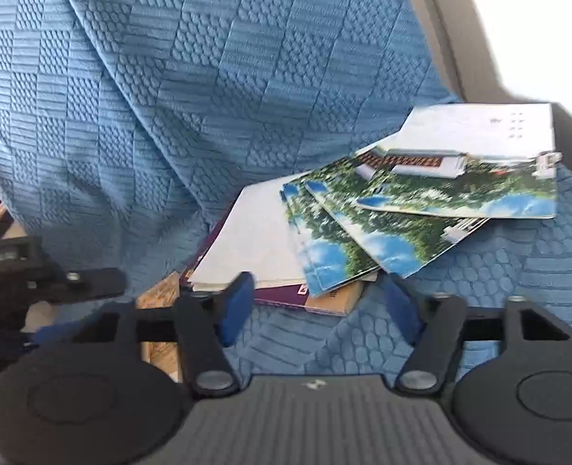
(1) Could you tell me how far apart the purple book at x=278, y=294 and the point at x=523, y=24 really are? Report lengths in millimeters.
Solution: 343
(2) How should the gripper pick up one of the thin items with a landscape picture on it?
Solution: It should grasp the item gently by a free edge, taking care not to bend or crease it.
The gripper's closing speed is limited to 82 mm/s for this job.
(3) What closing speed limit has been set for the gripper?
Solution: 82 mm/s
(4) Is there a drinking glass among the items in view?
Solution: No, there is no drinking glass in view.
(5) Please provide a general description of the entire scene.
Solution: Several thin, flat items resembling books or booklets lie overlapping on a blue textured fabric that also rises behind them. Some have plain pale covers, while others show greenery and blue areas. Dark gripper parts occupy the lower portion of the view.
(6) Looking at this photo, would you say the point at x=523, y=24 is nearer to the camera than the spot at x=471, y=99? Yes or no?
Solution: yes
